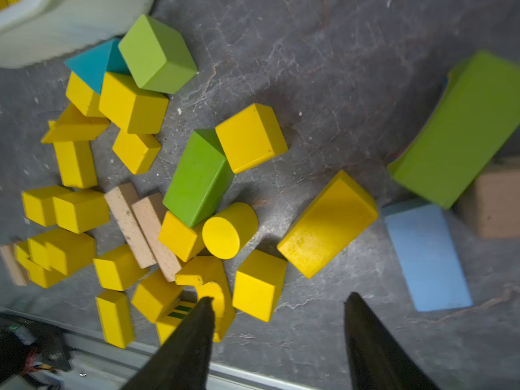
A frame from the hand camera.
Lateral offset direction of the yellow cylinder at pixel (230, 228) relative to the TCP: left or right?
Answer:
Confirmed: left.
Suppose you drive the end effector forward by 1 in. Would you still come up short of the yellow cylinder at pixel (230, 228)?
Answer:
yes
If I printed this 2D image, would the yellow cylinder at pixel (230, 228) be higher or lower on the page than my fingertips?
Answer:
The yellow cylinder at pixel (230, 228) is higher in the 2D image.
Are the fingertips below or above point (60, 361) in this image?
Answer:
The fingertips appear above point (60, 361) in the image.
